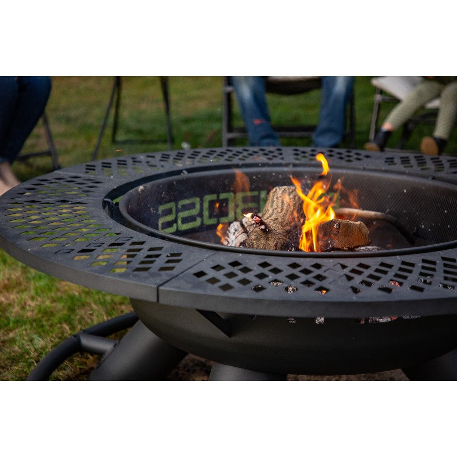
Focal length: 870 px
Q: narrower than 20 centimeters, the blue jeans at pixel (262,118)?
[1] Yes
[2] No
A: 2
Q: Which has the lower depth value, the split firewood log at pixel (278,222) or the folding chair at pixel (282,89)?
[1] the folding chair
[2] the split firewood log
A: 2
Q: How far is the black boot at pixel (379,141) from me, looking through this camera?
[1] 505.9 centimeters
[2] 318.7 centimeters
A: 2
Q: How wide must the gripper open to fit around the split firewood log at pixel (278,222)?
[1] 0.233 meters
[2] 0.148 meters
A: 2
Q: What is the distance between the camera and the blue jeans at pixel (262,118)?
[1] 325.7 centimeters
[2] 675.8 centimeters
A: 1
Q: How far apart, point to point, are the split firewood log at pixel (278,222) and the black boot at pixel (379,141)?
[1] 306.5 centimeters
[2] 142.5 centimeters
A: 2
